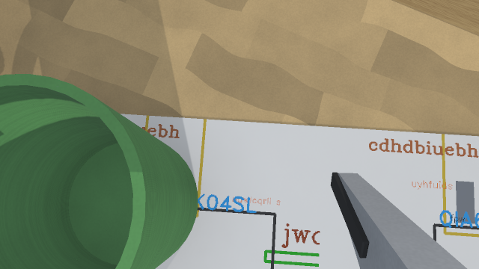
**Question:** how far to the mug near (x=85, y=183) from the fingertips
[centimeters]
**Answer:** Something like 9.7 centimeters.

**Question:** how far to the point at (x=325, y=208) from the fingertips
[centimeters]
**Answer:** Something like 10.7 centimeters.

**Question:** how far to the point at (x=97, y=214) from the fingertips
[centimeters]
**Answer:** Something like 9.5 centimeters.

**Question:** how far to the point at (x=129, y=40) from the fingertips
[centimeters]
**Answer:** Something like 12.2 centimeters.

